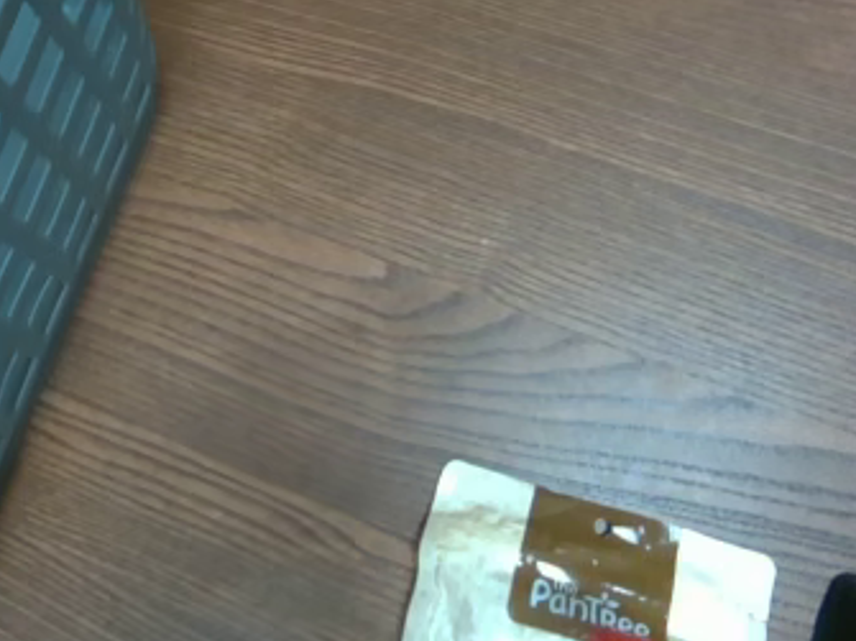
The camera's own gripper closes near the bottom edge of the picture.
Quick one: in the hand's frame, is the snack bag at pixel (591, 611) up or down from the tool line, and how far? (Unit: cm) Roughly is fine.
20 down

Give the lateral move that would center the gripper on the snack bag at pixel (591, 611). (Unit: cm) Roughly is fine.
10 to the right

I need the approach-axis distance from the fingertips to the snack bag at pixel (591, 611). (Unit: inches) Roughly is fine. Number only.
8

